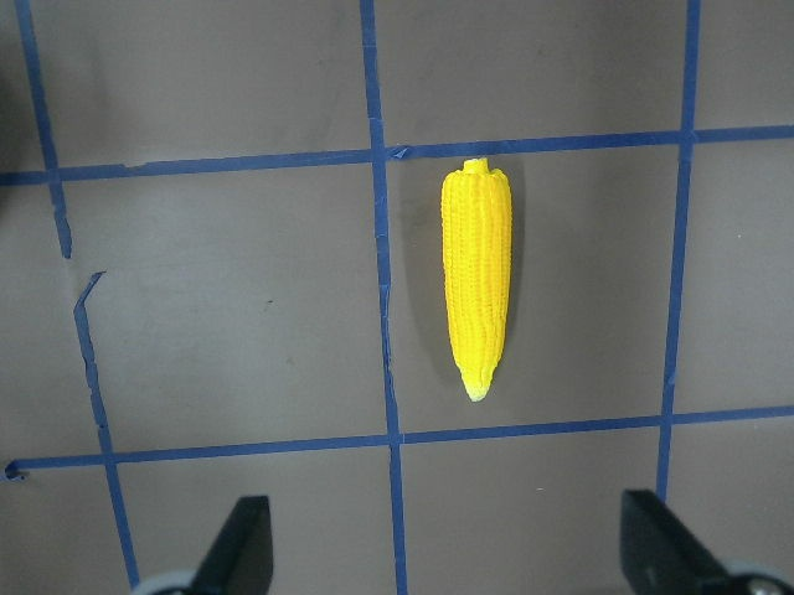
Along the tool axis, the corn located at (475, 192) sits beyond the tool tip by 25 centimetres.
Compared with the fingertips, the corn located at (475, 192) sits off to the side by 4 centimetres right.
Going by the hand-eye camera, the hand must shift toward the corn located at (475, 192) up.
